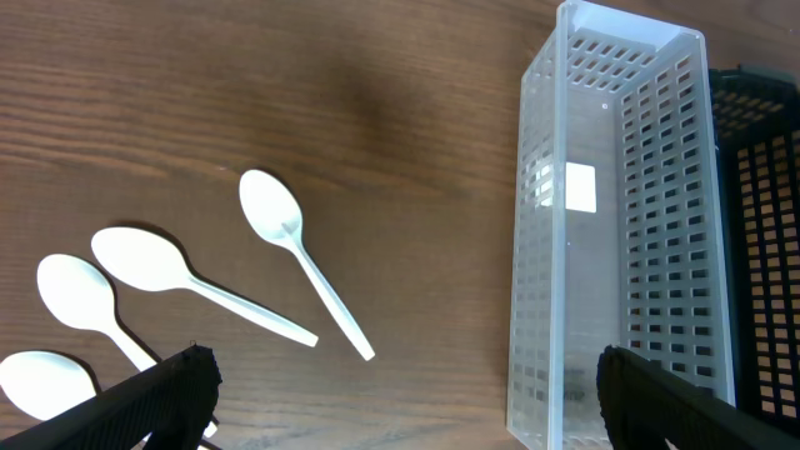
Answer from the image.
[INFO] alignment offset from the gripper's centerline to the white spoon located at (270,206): left 4.0 inches, then down 2.1 inches
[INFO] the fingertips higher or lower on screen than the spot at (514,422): higher
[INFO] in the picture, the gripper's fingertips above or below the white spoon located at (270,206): below
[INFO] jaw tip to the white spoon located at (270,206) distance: 9.7 inches
